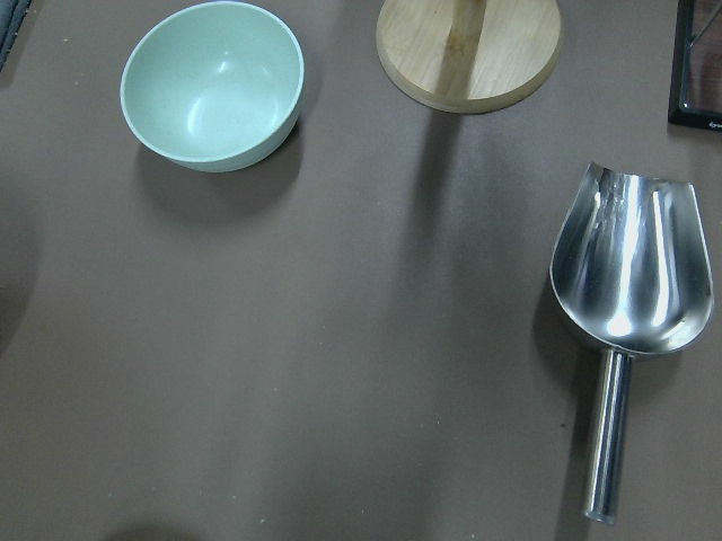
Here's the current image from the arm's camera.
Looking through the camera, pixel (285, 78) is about 15.8 in away.
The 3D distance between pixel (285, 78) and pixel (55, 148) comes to 8.1 in.
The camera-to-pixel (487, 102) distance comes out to 15.9 in.
